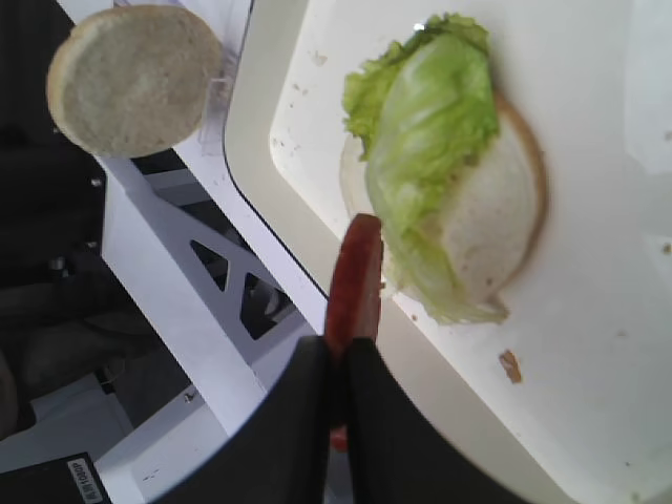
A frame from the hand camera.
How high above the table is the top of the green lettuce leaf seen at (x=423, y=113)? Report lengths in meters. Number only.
0.035
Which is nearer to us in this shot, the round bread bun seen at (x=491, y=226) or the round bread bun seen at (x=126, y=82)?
round bread bun seen at (x=491, y=226)
